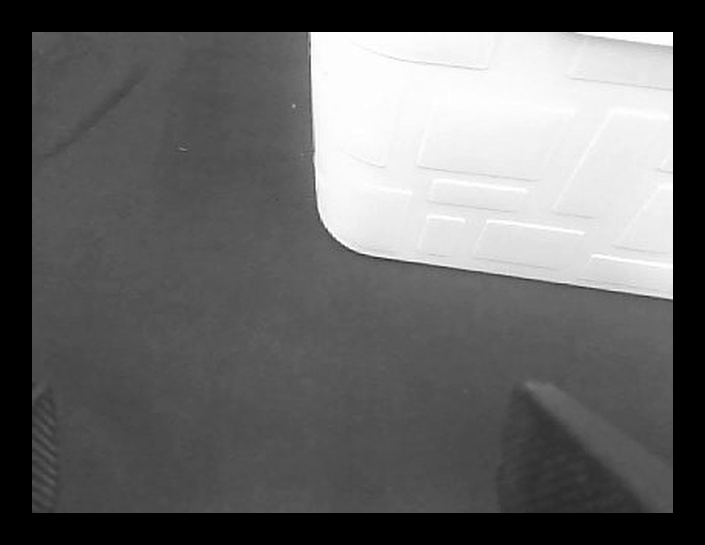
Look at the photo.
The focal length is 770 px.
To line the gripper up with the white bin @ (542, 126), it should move 9.4 cm to the right and 1.3 cm up.
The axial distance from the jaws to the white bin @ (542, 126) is 15.8 cm.
